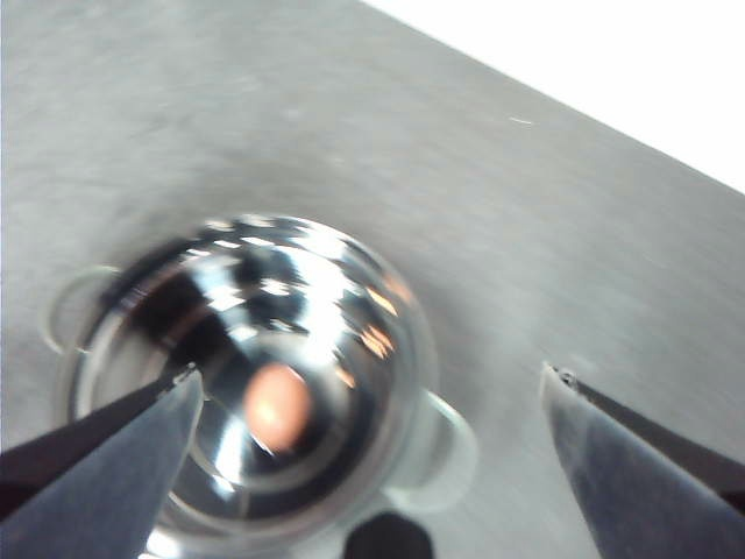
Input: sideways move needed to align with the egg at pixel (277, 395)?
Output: left 8.7 cm
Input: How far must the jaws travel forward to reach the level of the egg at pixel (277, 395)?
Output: 25.9 cm
